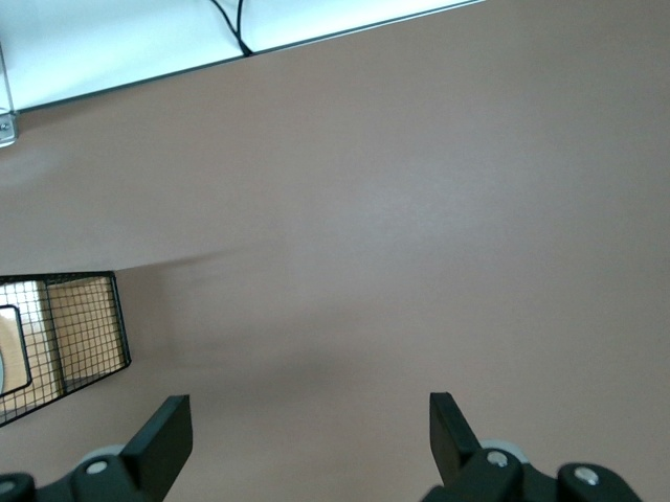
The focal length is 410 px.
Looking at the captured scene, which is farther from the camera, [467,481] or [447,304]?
[447,304]

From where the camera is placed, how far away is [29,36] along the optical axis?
674 mm

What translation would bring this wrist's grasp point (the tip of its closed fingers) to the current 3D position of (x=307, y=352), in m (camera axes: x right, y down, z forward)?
(-0.037, 0.099, 0.475)

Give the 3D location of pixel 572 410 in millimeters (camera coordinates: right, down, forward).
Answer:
(356, 240, 610)

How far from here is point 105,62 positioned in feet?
2.18

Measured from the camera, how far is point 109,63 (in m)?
0.67

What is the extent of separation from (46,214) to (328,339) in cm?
51.4

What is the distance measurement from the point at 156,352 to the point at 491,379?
0.53 meters

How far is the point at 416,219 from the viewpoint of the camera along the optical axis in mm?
629

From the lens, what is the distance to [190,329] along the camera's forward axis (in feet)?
2.14

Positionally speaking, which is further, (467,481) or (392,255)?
(392,255)

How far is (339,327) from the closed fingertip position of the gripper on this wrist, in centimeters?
47.6

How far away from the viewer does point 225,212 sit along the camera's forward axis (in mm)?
650

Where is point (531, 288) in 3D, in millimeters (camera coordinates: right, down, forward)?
(296, 54, 616)

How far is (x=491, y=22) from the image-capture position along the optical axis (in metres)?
0.62

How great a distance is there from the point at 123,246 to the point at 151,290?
0.09 m

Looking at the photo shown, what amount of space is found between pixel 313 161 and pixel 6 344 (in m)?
0.47

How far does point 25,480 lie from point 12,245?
0.75 m

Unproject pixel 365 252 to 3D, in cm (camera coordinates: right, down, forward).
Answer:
(4.4, 0.0, 63.4)

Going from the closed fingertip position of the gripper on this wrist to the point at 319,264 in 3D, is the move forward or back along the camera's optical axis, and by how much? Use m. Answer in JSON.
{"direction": "forward", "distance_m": 0.475}

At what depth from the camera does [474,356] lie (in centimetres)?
62.1

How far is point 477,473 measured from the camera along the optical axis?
3.87 inches

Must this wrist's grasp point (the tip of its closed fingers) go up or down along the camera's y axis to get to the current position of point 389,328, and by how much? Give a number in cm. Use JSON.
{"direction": "down", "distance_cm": 5.9}

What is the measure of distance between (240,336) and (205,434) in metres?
0.17
